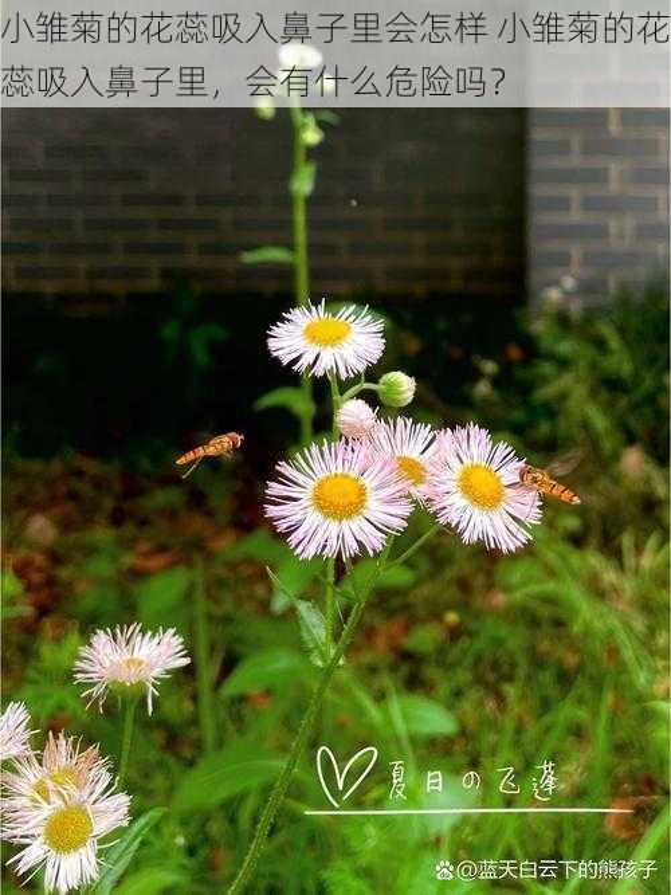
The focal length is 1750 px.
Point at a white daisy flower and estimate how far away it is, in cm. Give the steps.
Pixel: (337, 501)
Endpoints: (269, 501), (408, 501)
Span in the image = 408 - 269 = 139 px
True span ≈ 2.3 cm
Depth = focal length × true span / span in the image = 1750 × 2.3 / 139 = 29.0 cm
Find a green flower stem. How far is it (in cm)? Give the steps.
Pixel: (301, 260)
Endpoints: (295, 105), (306, 443)
Span in the image = √((306 - 295)² + (443 - 105)²) = 338 px
True span ≈ 7.6 cm
Depth = focal length × true span / span in the image = 1750 × 7.6 / 338 = 39.3 cm
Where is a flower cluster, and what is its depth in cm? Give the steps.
Pixel: (387, 456)
Endpoints: (269, 346), (510, 550)
Span in the image = √((510 - 269)² + (550 - 346)²) = 316 px
True span ≈ 5.2 cm
Depth = focal length × true span / span in the image = 1750 × 5.2 / 316 = 28.8 cm
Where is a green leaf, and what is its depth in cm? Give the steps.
Pixel: (226, 776)
Endpoints: (173, 801), (278, 758)
Span in the image = √((278 - 173)² + (801 - 758)²) = 113 px
True span ≈ 2.4 cm
Depth = focal length × true span / span in the image = 1750 × 2.4 / 113 = 37.2 cm
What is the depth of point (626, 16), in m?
0.363
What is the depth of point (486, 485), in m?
0.288
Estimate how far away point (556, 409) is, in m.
0.577
